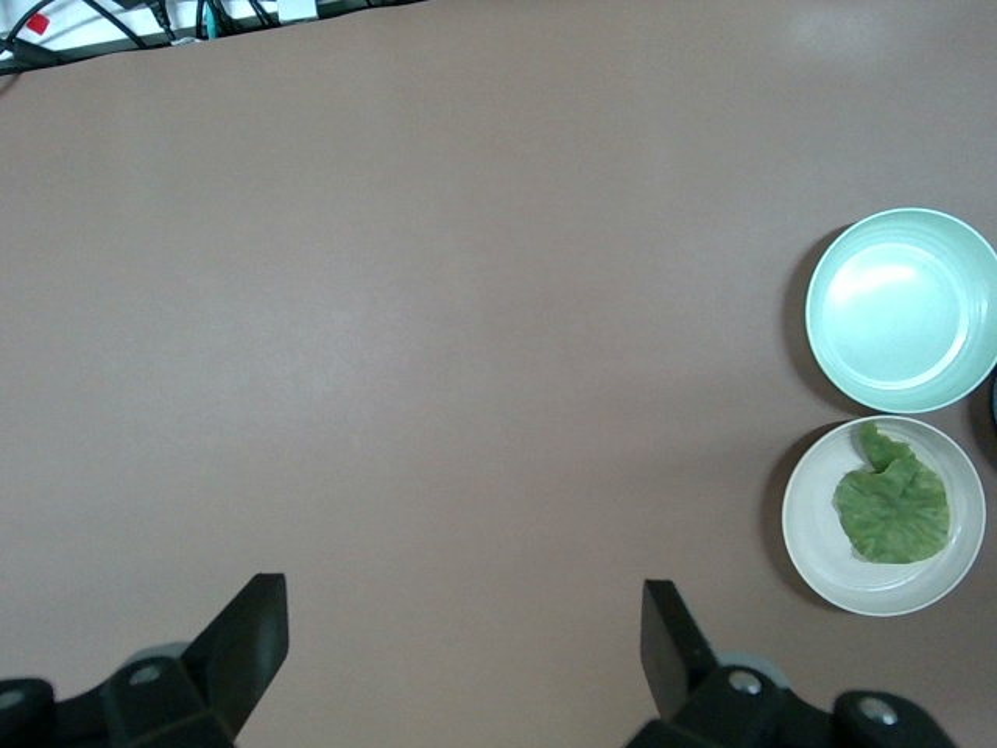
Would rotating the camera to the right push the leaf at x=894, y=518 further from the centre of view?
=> no
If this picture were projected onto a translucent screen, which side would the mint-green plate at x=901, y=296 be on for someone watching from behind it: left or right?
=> left
